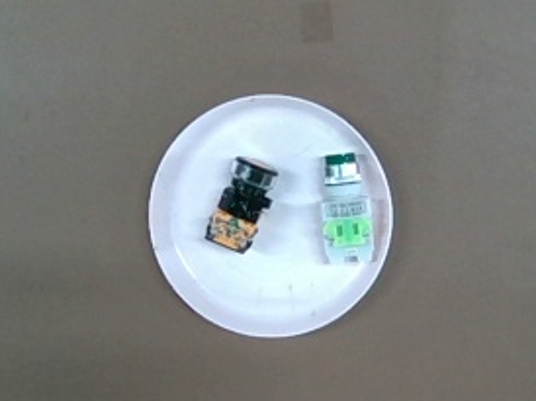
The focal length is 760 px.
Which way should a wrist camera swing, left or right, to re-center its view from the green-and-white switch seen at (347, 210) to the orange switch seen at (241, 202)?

Left.

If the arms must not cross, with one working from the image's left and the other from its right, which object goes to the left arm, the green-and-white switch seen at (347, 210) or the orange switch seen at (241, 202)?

The orange switch.

